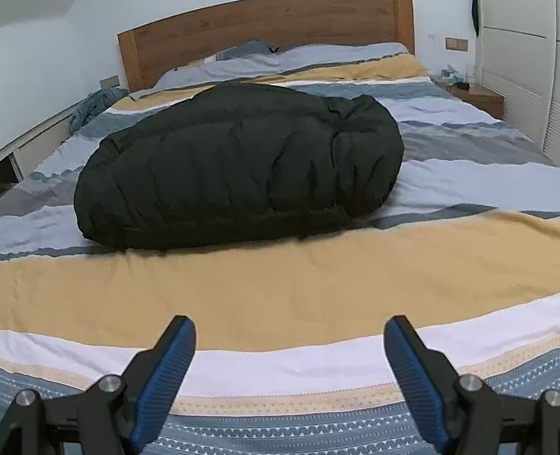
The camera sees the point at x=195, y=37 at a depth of 65 in.
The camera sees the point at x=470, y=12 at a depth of 55 in.
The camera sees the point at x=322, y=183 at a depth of 15 in.
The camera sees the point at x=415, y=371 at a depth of 3 in.
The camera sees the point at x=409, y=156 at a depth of 23 in.
